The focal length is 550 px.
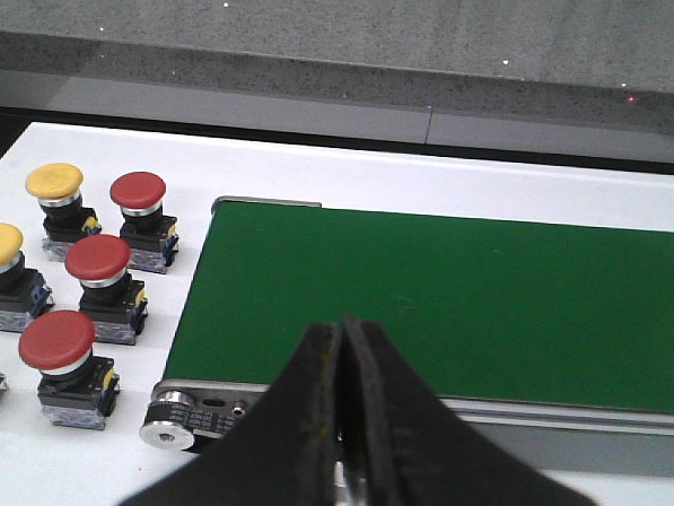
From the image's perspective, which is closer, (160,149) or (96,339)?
(96,339)

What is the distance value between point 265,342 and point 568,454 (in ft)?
0.627

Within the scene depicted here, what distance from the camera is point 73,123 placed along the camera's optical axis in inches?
23.03

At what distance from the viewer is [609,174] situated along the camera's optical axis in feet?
1.891

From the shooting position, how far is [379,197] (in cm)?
52.6

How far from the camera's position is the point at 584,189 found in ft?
1.819

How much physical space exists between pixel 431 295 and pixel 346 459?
0.815 feet

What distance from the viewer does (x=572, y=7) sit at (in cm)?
65.9

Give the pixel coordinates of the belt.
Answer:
[484,303]

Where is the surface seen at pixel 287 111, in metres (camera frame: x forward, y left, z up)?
(0.559, 0.051, 0.144)

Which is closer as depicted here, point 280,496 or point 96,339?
point 280,496

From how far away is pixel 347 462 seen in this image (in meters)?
0.112

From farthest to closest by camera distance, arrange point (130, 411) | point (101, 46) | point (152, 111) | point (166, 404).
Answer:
point (152, 111), point (101, 46), point (130, 411), point (166, 404)

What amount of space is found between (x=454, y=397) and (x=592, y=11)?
55.7cm

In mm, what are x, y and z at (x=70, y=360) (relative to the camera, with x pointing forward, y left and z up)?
(299, 141, -57)

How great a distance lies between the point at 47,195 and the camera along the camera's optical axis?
1.277ft

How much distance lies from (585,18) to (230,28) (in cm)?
40.4

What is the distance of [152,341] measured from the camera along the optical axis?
0.396m
